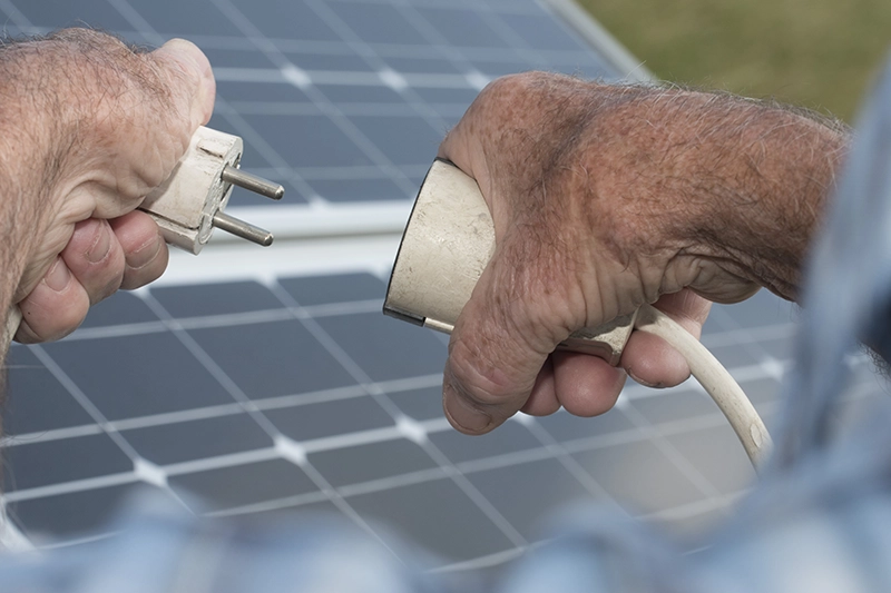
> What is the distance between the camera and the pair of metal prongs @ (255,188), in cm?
51.7 cm.
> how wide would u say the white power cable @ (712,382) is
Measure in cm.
0.9 cm.
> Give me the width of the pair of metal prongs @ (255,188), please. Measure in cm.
2.0 cm.
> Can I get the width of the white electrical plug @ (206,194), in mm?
38 mm.
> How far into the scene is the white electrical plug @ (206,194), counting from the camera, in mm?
513 mm.
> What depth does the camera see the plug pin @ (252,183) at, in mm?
513 mm.
